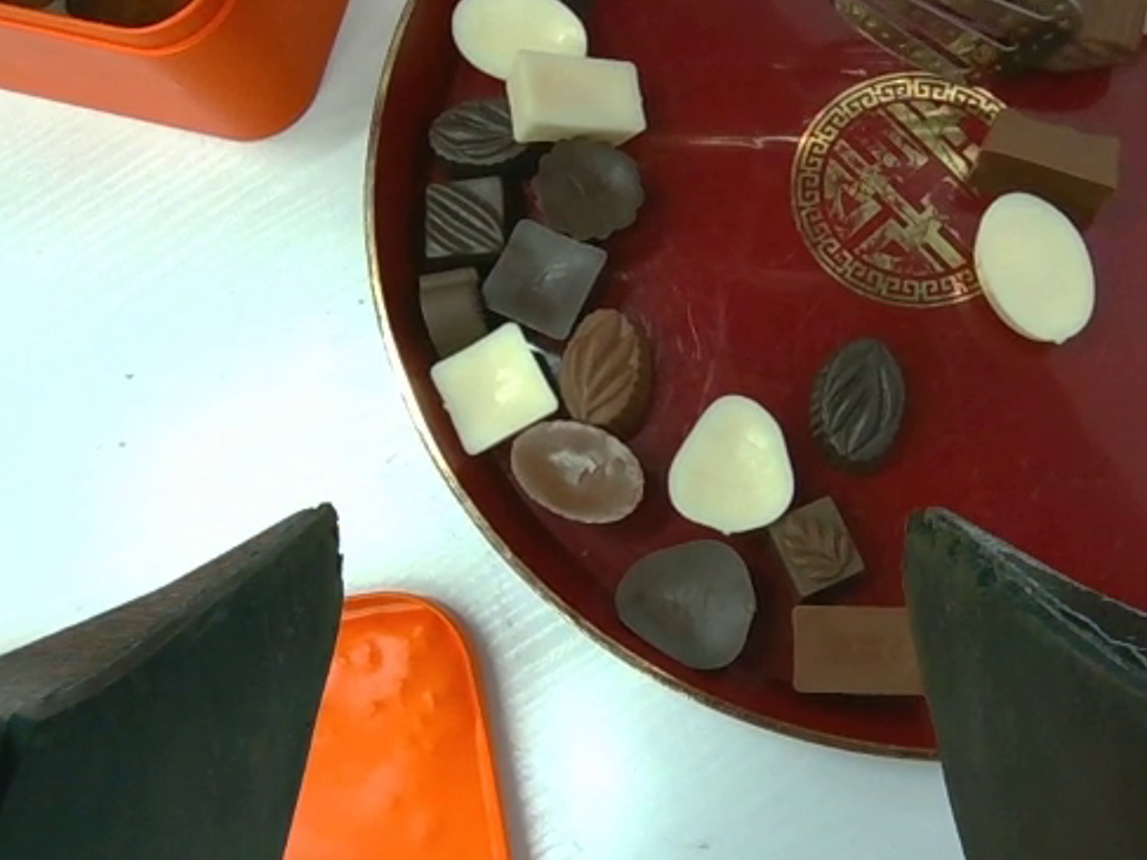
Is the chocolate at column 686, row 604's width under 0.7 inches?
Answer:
no
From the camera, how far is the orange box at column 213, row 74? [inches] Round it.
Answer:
11 inches from the camera.
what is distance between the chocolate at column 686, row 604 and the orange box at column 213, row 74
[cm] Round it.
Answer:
Just about 19 centimeters.
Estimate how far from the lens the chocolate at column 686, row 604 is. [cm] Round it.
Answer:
25 centimeters, roughly.
